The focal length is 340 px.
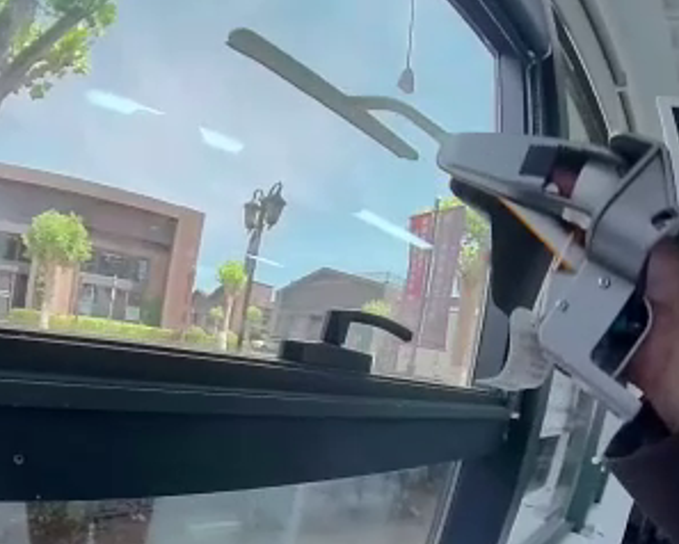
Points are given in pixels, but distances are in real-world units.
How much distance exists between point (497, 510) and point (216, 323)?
0.626m

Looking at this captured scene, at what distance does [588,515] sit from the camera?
5.056 feet

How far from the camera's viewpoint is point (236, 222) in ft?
1.062

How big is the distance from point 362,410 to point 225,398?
0.144 m

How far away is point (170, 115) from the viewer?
0.291 m

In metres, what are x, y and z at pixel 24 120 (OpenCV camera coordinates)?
(-0.230, -0.138, 0.209)

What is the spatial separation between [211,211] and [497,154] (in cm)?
23.0

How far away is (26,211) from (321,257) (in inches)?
10.99

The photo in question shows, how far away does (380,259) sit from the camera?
1.498 ft

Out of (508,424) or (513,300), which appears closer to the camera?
(513,300)

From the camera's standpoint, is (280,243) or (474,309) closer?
(280,243)

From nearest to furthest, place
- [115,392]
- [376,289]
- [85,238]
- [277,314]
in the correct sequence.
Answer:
[115,392], [85,238], [277,314], [376,289]

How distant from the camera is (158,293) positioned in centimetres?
26.7

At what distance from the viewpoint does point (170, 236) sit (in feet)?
0.922

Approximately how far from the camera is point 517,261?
0.704ft

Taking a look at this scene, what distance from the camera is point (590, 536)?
58.67 inches

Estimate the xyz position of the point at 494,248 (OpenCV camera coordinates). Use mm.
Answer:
(101, -19, 227)

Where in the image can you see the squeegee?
[325,83]
